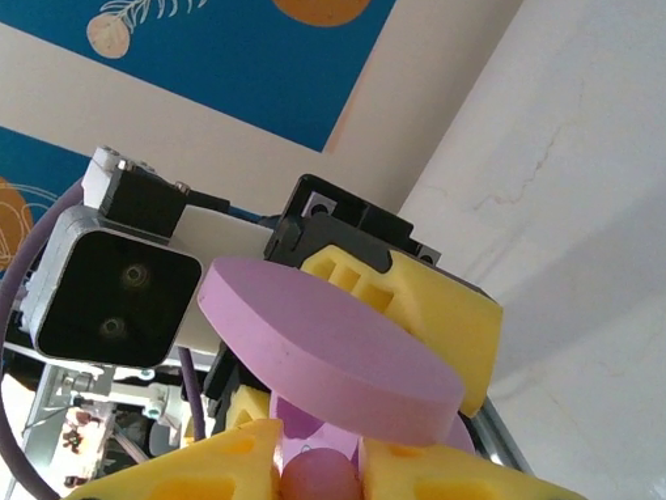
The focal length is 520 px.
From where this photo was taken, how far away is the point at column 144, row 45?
24.5 in

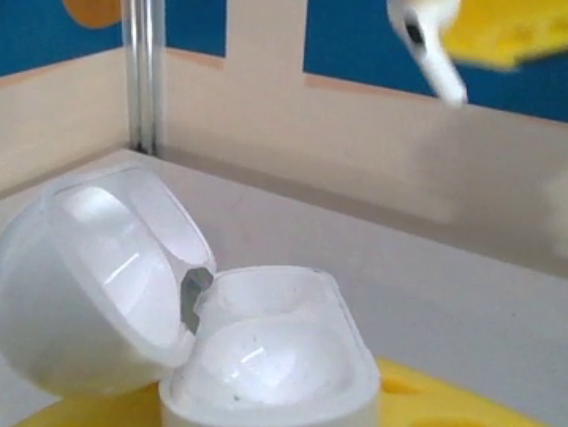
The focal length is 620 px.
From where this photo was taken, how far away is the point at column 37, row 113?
28.2 in

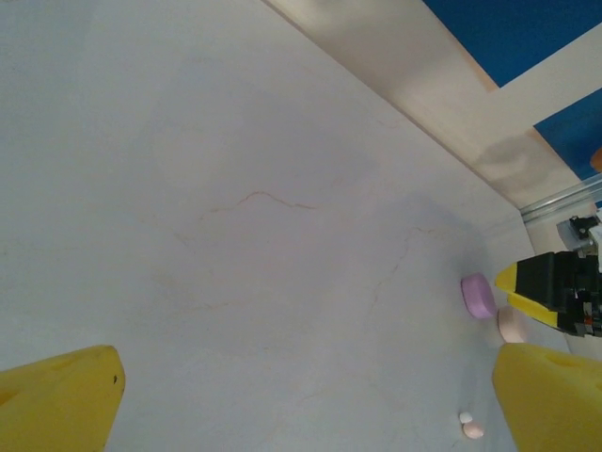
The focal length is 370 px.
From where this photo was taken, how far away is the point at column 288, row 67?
17.3 in

